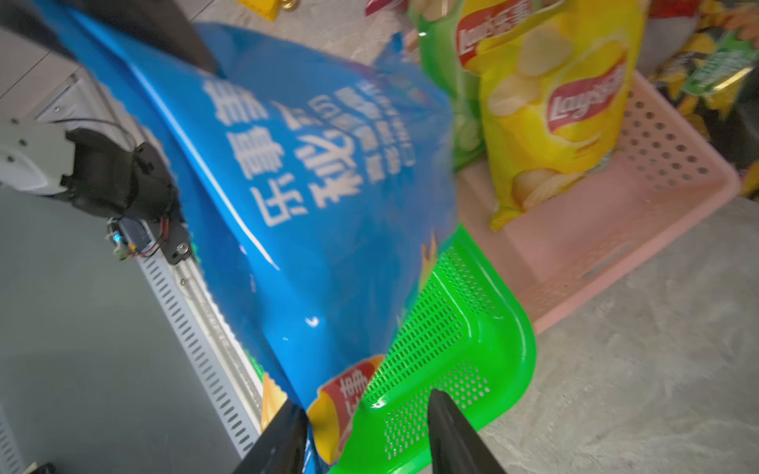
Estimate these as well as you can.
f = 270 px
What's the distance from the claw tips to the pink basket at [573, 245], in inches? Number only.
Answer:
14.8
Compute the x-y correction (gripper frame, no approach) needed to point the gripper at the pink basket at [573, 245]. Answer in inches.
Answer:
right: 10.6 and down: 2.5
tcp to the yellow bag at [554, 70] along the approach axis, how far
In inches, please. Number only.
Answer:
8.3
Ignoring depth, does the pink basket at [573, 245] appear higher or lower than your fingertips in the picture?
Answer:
higher
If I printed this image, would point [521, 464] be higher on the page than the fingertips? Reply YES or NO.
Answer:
NO
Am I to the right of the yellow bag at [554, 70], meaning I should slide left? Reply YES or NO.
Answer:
NO
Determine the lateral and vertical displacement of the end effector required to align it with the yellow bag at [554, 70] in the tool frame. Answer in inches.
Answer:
right: 6.3 and up: 4.6
